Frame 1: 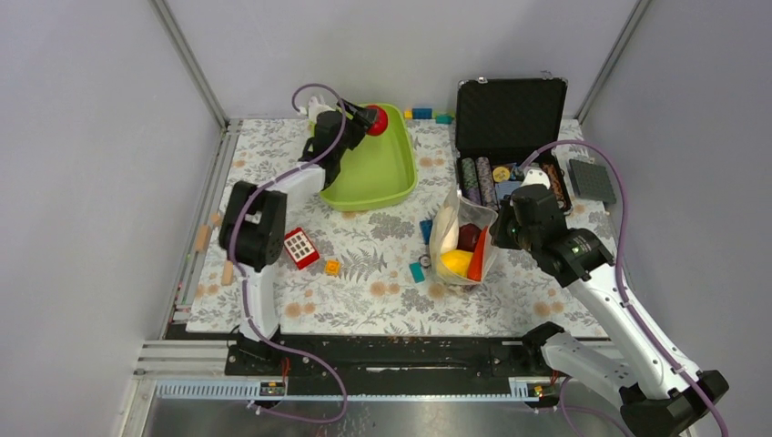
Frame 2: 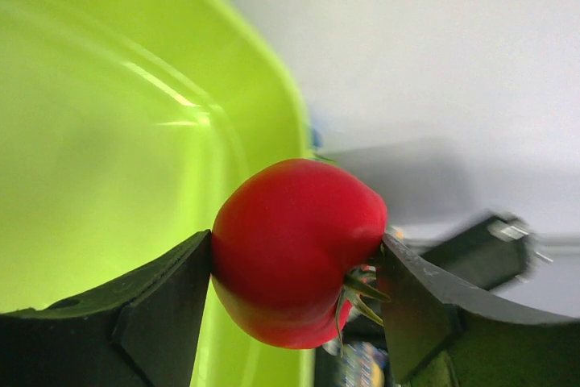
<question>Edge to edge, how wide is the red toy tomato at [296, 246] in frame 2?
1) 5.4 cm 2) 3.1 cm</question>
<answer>1</answer>
